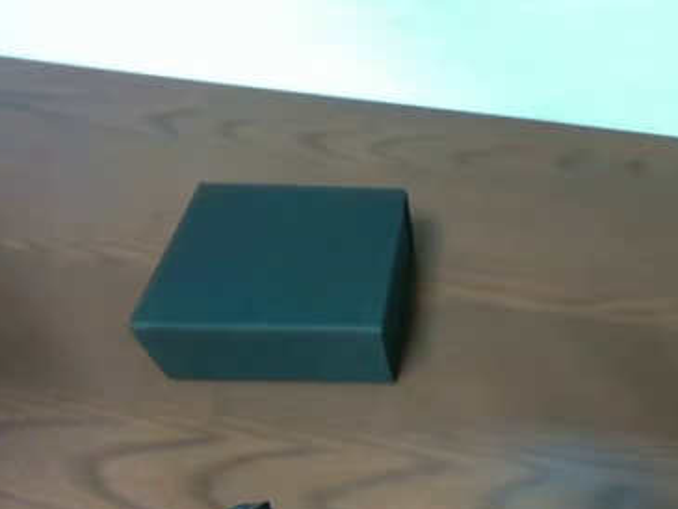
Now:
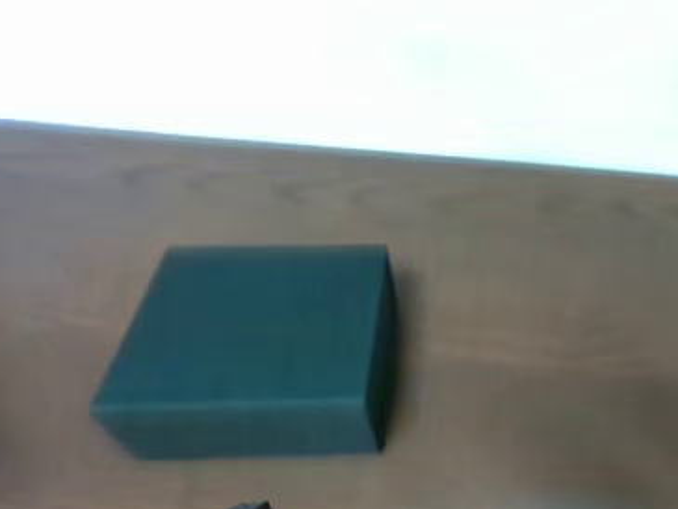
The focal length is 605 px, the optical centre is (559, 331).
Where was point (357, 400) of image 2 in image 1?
[375, 329]
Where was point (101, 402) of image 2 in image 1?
[139, 319]
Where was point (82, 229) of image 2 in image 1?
[119, 167]
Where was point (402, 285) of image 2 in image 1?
[419, 230]
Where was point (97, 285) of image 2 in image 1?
[133, 219]
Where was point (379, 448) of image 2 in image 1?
[393, 378]
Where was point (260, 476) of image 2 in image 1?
[282, 398]
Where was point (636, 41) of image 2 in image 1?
[655, 1]
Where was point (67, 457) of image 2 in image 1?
[107, 373]
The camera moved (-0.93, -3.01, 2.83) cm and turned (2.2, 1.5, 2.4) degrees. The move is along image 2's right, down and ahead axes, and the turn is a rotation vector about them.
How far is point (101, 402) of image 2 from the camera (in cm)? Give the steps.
Match in image 1: (139, 319)
Lens distortion: small
Corrected for the turn = (139, 319) rotated by (-2.2, -1.5, -2.4) degrees = (115, 360)
Shift in y = 360 - 402 = -42 px
Pixels from centre = 360 - 331 = 29 px
Depth = (focal length · move down - pixels from centre · move ahead) / shift = (605 · (-3.01) - 29 · 2.83) / (-42) = (-1821.05 - 82.07) / (-42) = -1903.12 / (-42) = 45.3 cm
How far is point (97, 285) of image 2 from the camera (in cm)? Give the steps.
Match in image 1: (133, 219)
Lens distortion: small
Corrected for the turn = (133, 219) rotated by (-2.2, -1.5, -2.4) degrees = (108, 259)
Shift in y = 259 - 285 = -26 px
Pixels from centre = 259 - 331 = -72 px
Depth = (focal length · move down - pixels from centre · move ahead) / shift = (605 · (-3.01) - (-72) · 2.83) / (-26) = (-1821.05 - (-203.76)) / (-26) = -1617.29 / (-26) = 62.2 cm
